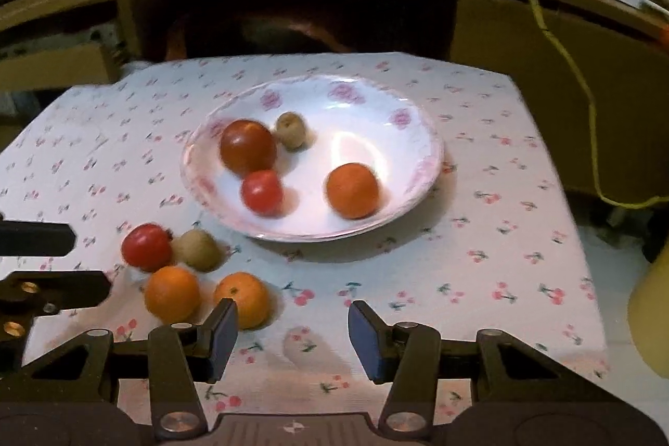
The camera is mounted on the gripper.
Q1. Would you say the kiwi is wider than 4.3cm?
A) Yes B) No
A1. B) No

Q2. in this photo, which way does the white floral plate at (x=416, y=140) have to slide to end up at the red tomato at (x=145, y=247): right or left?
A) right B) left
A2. B) left

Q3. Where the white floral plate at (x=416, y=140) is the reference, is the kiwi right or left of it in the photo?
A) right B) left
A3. B) left

